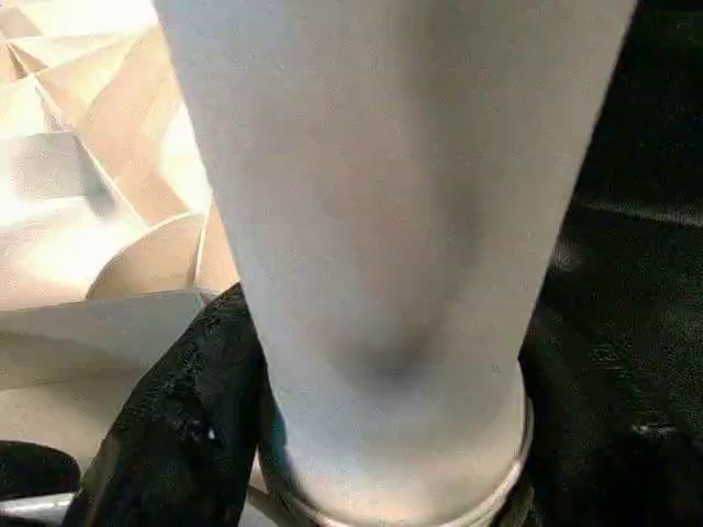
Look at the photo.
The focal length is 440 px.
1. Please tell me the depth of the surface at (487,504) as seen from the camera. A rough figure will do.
It's 3 in away.
